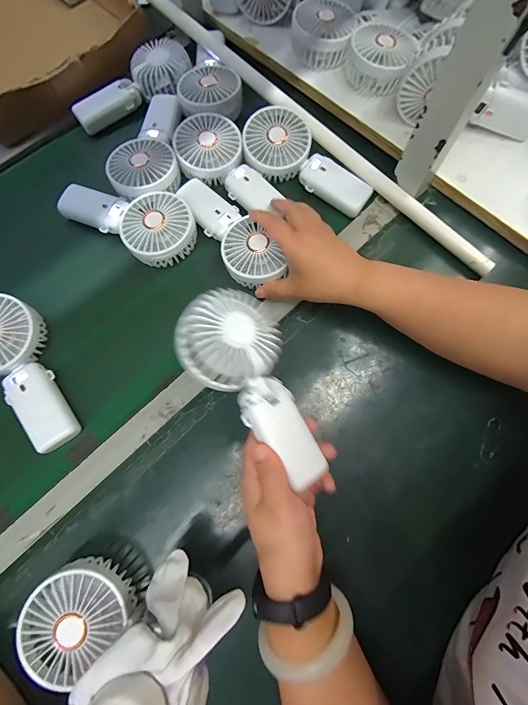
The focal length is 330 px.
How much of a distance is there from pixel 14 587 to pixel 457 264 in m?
0.593

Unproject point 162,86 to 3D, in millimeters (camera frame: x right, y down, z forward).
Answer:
(-144, -377, 473)

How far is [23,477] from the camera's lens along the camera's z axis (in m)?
0.371

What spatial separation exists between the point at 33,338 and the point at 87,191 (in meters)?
0.202

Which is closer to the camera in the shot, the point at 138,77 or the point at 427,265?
the point at 427,265

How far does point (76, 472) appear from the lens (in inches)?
14.05

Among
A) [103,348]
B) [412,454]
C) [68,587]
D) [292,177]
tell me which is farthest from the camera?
[292,177]

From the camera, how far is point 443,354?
0.356 metres

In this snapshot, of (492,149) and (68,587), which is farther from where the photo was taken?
(492,149)

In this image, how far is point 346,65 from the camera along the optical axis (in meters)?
0.459

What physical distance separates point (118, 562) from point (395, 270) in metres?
0.402

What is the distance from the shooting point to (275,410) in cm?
28.6

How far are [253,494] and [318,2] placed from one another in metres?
0.620

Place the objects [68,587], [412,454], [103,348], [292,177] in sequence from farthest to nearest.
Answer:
[292,177] → [103,348] → [412,454] → [68,587]

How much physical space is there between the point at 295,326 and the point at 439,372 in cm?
17.4

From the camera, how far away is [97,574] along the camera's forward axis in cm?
28.7

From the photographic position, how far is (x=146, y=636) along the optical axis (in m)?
0.201

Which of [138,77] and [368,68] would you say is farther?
[138,77]

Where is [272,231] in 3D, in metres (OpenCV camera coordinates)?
(0.009, -0.131, 0.363)

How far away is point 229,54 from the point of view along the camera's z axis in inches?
18.31

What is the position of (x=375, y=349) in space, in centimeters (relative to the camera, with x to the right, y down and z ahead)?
(13.0, -0.3, 38.8)

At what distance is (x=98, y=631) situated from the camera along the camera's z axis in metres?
0.277

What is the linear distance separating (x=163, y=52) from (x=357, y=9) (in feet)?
0.900
